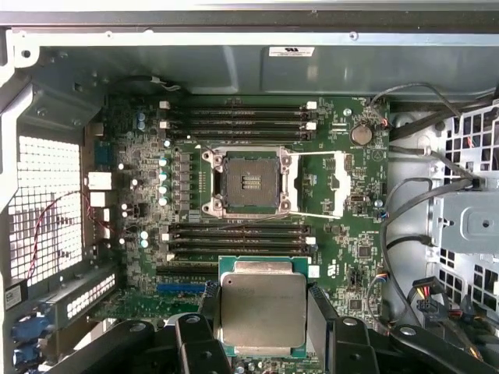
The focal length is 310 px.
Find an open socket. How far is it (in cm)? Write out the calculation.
Pixel: (251, 182)
Opposite edges: (210, 182), (294, 182)
Apparent size = 294 − 210 = 84 px
True size ≈ 8.7 cm
Distance = focal length × true size ÷ apparent size = 310 × 8.7 ÷ 84 = 32.1 cm
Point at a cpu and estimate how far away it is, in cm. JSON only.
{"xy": [262, 304], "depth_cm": 15.3}
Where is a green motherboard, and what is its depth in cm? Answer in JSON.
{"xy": [350, 258], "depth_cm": 33.1}
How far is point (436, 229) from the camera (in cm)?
25.2
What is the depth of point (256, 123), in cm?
32.3
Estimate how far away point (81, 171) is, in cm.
29.8
